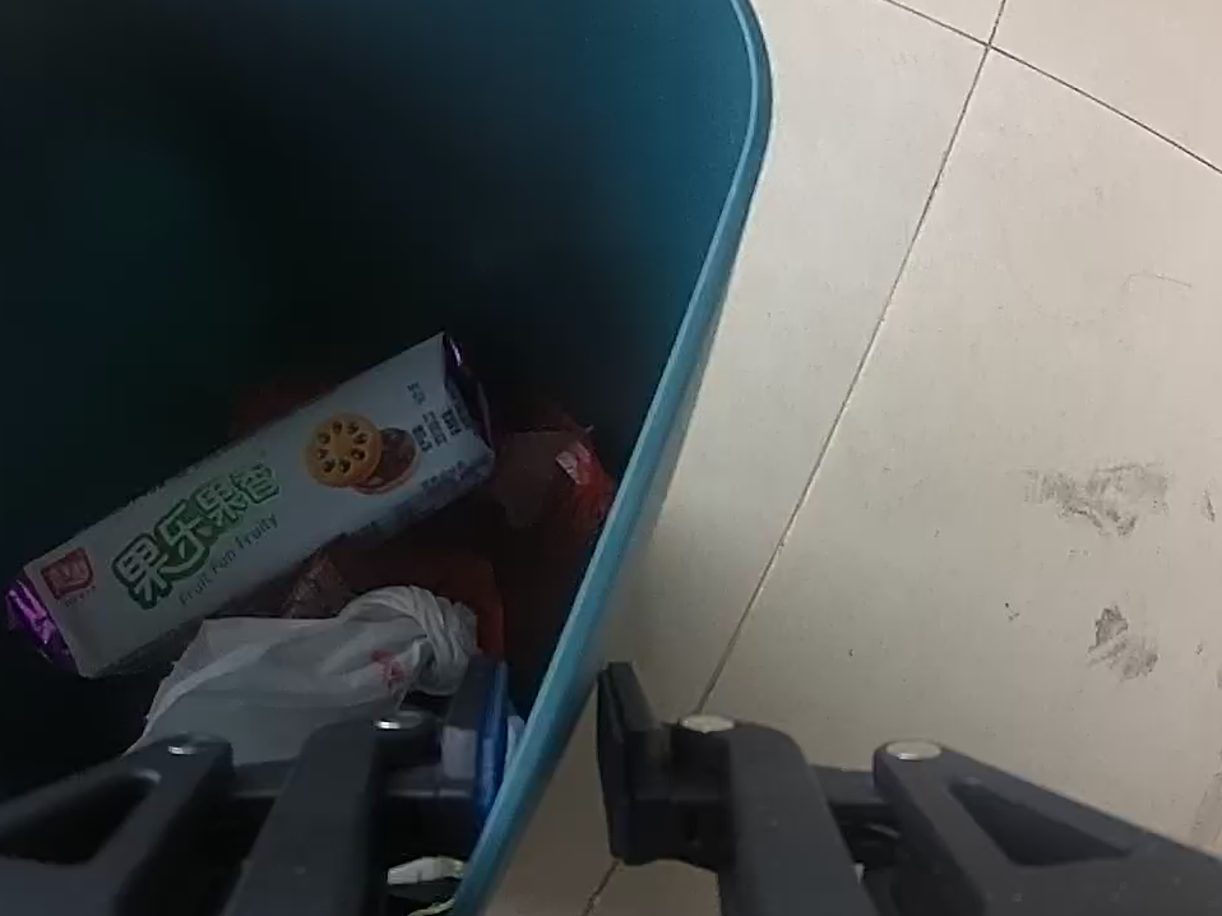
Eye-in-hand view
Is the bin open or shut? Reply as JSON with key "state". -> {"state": "open"}
From where this photo was taken, how far away is the biscuit packet seen at (271, 502)? -> around 30.6 cm
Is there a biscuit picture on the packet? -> Yes, the packet has a picture of biscuits on it.
7 cm wide hole, the biscuit packet seen at (271, 502) pass or not
Answer yes or no. -> yes
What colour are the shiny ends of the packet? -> Purple
